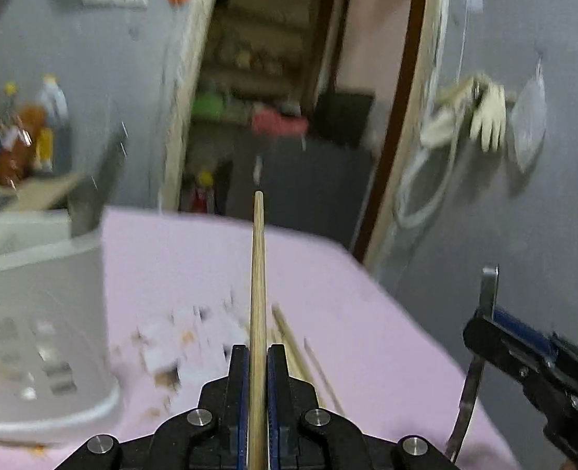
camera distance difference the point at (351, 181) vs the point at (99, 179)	125.9 centimeters
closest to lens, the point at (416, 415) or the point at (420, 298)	the point at (416, 415)
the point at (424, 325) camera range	98.9 centimeters
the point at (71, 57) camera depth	57.3 centimeters
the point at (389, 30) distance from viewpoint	129.4 centimeters
